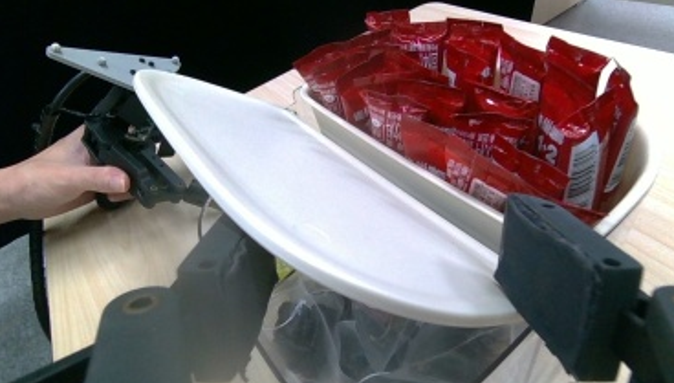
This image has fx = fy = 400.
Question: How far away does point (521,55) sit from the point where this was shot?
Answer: About 15.5 centimeters

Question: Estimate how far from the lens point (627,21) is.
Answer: About 156.1 centimeters

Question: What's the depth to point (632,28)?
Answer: About 151.5 centimeters

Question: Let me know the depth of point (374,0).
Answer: About 100.8 centimeters

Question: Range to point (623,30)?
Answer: About 152.4 centimeters

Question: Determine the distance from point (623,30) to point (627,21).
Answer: About 7.7 centimeters

